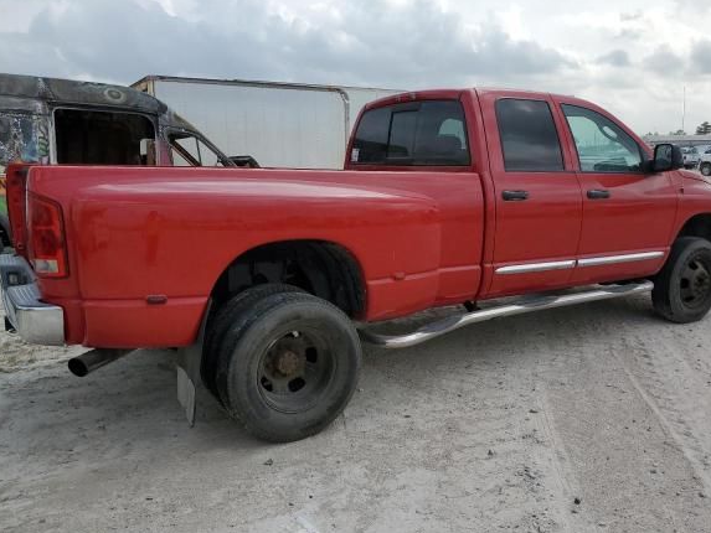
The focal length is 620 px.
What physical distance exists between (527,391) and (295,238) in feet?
6.40

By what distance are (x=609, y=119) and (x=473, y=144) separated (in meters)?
1.52

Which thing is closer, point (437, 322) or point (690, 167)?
point (437, 322)

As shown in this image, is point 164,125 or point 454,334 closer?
point 454,334

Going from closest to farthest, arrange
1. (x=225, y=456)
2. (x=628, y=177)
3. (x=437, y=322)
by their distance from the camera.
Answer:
(x=225, y=456) < (x=437, y=322) < (x=628, y=177)

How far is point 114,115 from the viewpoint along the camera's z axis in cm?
807

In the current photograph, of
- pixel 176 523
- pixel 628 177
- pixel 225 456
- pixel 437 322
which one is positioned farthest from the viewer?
pixel 628 177

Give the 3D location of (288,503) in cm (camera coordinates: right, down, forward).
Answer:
(-30, 108, 280)

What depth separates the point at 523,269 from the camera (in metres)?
4.34

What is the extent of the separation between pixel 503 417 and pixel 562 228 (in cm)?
155

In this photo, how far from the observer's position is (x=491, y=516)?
268cm

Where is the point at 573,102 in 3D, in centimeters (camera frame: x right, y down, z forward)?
(168, -127, 475)

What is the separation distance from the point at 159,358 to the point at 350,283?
1.88 metres

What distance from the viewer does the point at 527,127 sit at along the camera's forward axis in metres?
4.42

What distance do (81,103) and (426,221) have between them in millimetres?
5771

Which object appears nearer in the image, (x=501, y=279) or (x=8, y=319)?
(x=8, y=319)

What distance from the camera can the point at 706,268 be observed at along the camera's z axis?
5.56 meters

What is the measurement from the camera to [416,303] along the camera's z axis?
3.78m

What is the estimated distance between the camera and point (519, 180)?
4227 mm

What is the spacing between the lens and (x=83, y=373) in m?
3.13

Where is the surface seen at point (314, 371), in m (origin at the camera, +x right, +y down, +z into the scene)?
(-0.23, 0.59, 3.45)

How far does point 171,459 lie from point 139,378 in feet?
4.03

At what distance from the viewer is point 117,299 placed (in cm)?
284
